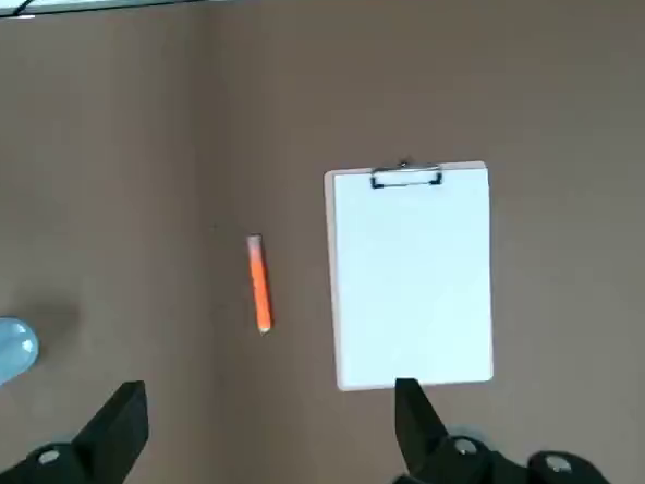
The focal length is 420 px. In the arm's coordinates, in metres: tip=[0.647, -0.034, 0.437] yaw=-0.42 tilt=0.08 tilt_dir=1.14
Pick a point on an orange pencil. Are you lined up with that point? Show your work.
Orange pencil: pixel (260, 292)
Spot straight below the gripper: (292, 261)
Offset right in the picture ≈ -0.045 m
Offset up in the picture ≈ -0.044 m
Picture right, in the arm's axes = (cos(yaw), sin(yaw)) = (cos(-0.42), sin(-0.42)) = (0.913, -0.408)
Picture up, in the arm's axes = (-sin(yaw), cos(yaw)) = (0.408, 0.913)
Move = offset right × picture right + offset up × picture up = -0.045 × (0.913, -0.408) + (-0.044) × (0.408, 0.913) = (-0.059, -0.022) m
Goal = tip + move = (0.647, -0.034) + (-0.059, -0.022) = (0.588, -0.056) m
Distance to move = √((-0.059)² + (-0.022)²) = 0.063 m
Lined up (within 0.02 m)? 0.063 ≥ 0.02, so no
